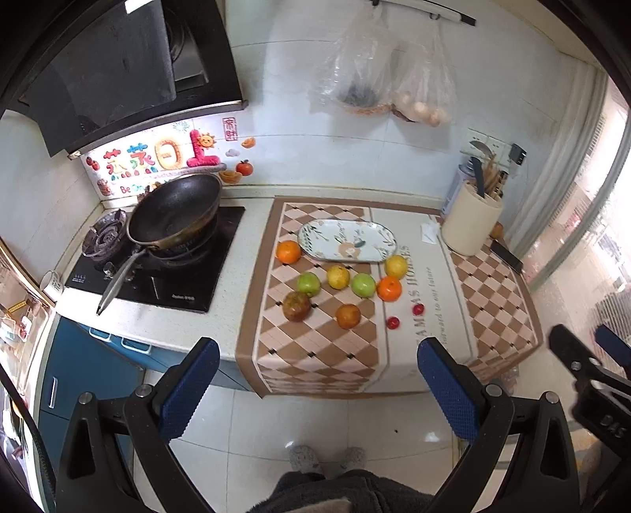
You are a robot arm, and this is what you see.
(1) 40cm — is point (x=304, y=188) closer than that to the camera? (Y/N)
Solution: N
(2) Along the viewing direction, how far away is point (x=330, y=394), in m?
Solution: 0.674m
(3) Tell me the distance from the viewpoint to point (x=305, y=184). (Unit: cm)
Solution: 78.7cm
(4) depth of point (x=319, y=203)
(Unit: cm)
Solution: 79.8cm
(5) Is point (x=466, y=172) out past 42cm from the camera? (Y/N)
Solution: Y
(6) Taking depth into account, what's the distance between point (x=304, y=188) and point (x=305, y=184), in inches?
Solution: 0.5in
